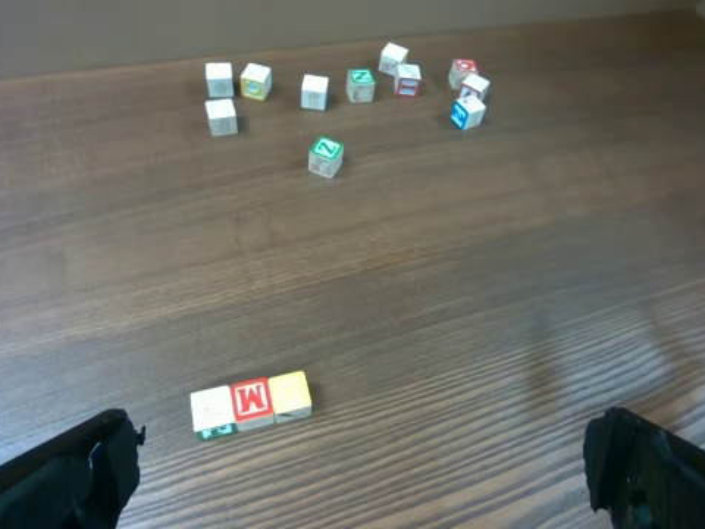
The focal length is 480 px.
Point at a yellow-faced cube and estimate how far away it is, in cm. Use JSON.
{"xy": [287, 384], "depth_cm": 38.0}
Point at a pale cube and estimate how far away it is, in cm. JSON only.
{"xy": [394, 53], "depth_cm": 64.3}
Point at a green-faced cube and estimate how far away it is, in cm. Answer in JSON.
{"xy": [326, 153], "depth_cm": 52.3}
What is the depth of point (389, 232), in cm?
51.2
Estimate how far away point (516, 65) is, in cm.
71.8
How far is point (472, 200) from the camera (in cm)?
55.4
